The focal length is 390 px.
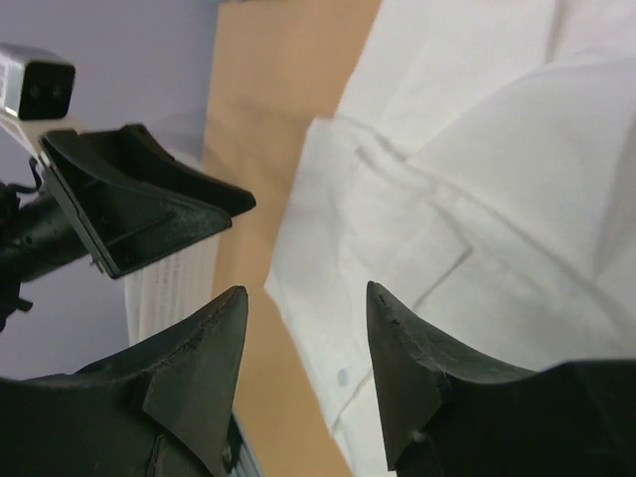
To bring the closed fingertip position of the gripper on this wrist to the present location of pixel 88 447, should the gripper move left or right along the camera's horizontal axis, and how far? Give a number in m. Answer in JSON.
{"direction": "left", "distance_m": 0.026}

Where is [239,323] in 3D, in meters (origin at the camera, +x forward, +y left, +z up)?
(0.129, 0.026, -0.027)

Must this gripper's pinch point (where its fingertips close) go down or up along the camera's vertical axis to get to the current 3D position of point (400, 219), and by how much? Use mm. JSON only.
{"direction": "up", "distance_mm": 32}

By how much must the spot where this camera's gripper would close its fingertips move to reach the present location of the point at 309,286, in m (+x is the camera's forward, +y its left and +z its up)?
(0.177, 0.003, -0.018)

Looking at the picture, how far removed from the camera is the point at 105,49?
57.3 cm

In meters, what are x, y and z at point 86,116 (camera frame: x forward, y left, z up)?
(0.599, 0.359, 0.192)

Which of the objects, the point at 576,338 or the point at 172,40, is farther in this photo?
the point at 172,40

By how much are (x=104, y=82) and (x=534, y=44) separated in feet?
2.027

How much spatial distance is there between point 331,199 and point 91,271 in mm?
598

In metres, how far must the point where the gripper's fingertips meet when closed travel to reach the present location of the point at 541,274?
0.091

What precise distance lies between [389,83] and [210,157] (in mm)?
421

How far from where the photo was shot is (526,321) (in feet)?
0.509

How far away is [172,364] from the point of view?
7.7 cm

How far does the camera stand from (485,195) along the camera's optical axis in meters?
0.178

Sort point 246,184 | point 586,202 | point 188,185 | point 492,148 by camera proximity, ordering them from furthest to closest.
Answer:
point 246,184 → point 188,185 → point 492,148 → point 586,202

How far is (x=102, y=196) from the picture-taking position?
253mm

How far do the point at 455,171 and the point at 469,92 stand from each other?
3.9cm

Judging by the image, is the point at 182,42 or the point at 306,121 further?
the point at 182,42

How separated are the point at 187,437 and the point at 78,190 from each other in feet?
0.722

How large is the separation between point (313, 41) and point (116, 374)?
1.097 feet

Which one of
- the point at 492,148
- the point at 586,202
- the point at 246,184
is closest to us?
the point at 586,202

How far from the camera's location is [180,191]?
1.004 ft

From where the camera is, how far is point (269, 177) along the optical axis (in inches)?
16.53

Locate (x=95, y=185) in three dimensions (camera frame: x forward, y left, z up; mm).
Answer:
(251, 144, 36)

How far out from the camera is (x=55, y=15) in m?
0.532

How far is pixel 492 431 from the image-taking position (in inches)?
1.85

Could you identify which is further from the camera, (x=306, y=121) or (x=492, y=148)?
(x=306, y=121)
